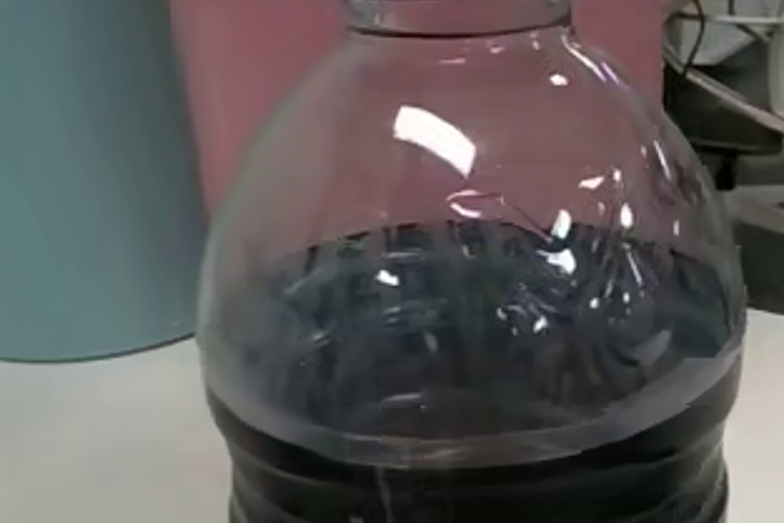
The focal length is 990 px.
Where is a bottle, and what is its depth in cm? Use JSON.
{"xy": [472, 361], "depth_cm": 9.6}
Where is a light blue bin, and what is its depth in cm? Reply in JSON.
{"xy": [23, 101], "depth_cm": 32.8}
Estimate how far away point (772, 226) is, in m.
2.361
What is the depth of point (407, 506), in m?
0.100
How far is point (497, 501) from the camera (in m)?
0.100
